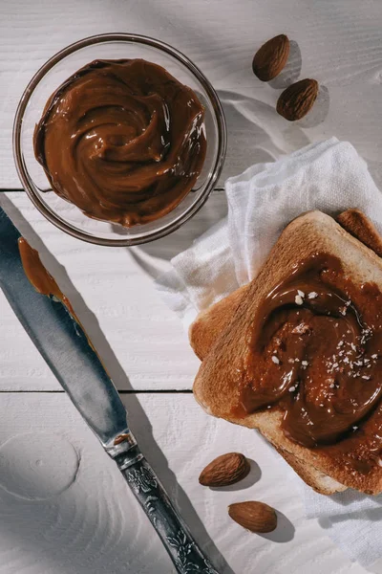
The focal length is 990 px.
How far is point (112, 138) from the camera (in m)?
0.39
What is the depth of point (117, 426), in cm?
44.1
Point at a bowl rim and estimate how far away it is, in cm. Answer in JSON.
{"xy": [30, 182], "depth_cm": 41.9}
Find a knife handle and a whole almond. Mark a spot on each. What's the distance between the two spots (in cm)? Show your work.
Knife handle: at (161, 512), depth ≈ 44.4 cm
Whole almond: at (225, 470), depth ≈ 44.9 cm
Gap in the image plane ≈ 3.4 cm
Depth gap = 44.9 - 44.4 = 0.5 cm
Straight-line distance = √(gap in the image plane² + depth gap²) = √(3.4² + 0.5²) = 3.4 cm
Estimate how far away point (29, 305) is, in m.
0.43
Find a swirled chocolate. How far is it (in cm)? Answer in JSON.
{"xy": [122, 140], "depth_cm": 39.4}
